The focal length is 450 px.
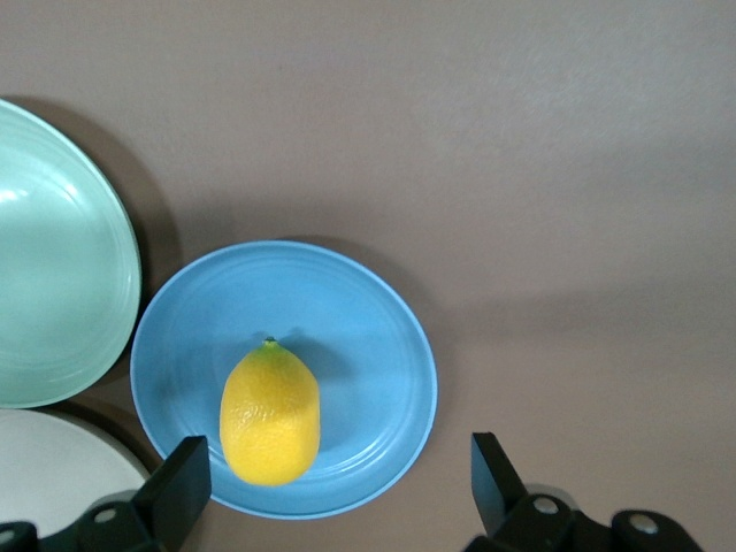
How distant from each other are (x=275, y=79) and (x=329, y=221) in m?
0.09

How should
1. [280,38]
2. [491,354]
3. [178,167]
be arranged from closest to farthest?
[280,38], [178,167], [491,354]

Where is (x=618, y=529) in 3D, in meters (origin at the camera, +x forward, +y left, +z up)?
(0.095, -0.053, -0.054)

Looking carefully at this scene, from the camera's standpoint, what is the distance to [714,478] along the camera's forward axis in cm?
31.9

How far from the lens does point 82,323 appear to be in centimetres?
29.4

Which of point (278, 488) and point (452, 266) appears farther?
point (278, 488)

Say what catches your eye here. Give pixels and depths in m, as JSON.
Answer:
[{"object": "lemon", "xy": [270, 414], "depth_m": 0.253}, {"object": "blue plate", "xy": [380, 345], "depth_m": 0.290}]

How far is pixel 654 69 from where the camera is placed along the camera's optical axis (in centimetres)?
25.5

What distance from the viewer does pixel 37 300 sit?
0.29m

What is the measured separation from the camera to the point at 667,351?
0.975ft

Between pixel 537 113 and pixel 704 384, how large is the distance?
8.58 inches

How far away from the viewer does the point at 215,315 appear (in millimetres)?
291

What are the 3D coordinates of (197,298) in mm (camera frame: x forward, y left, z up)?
(284, 111, -13)

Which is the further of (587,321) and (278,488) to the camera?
(278,488)

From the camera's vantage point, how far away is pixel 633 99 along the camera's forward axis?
0.852 ft

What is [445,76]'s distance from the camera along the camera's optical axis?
0.855ft

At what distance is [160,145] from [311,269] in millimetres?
122

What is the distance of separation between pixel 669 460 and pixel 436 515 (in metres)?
0.17
